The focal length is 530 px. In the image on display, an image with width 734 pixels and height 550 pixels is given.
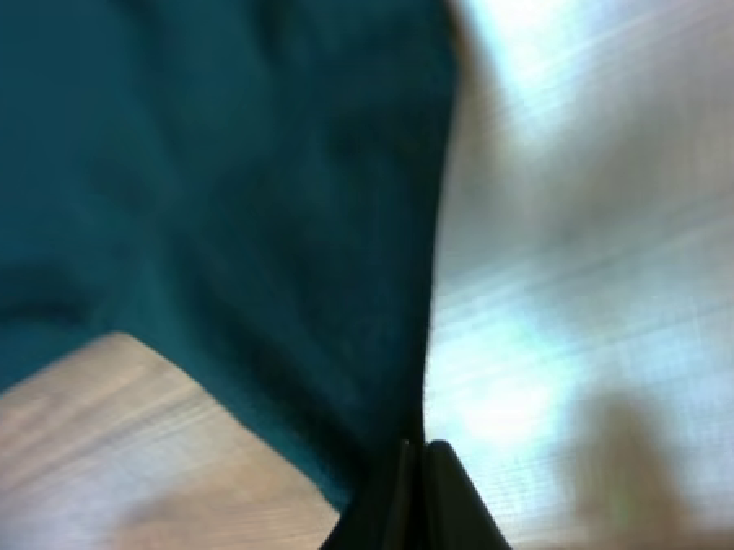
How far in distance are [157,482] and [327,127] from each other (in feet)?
0.969

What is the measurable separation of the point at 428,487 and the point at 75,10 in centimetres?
28.8

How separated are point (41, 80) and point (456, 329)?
0.249 m

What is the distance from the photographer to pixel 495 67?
220mm

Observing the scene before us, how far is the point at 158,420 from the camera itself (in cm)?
36.8

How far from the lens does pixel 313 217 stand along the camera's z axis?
262mm

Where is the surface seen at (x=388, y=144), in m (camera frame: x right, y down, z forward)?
(0.010, -0.060, 0.243)

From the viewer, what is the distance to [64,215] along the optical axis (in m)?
0.313

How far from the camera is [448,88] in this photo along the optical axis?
22.8 cm

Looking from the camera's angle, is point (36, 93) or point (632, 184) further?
point (36, 93)

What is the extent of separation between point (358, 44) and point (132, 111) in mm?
124

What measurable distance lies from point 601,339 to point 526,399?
5.2 cm

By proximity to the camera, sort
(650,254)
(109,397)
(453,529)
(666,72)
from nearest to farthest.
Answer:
(453,529) < (666,72) < (650,254) < (109,397)

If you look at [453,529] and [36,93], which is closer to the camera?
[453,529]

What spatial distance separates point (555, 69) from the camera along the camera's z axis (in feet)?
0.695

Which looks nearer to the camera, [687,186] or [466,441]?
[687,186]

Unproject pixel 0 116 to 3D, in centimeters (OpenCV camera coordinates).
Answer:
(-19.6, -8.5, 30.1)

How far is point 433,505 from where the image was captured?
0.067m

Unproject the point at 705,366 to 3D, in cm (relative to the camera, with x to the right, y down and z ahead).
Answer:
(16.1, 4.4, 23.6)

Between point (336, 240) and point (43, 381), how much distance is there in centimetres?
26.4

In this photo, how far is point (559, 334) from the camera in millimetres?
254

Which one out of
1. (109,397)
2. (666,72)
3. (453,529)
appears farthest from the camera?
(109,397)

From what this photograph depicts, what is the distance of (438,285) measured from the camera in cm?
26.5
